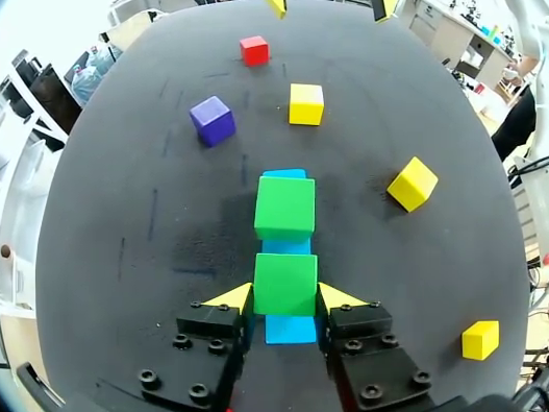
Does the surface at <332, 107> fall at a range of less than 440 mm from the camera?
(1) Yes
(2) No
(1)
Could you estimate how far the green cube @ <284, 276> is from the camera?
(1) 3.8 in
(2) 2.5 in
(1)
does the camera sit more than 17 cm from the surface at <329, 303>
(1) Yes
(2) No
(2)
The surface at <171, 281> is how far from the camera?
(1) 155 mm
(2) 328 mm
(1)
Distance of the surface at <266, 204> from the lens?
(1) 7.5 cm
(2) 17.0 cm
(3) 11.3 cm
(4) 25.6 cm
(3)
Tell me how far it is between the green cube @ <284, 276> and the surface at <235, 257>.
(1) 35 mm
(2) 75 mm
(2)
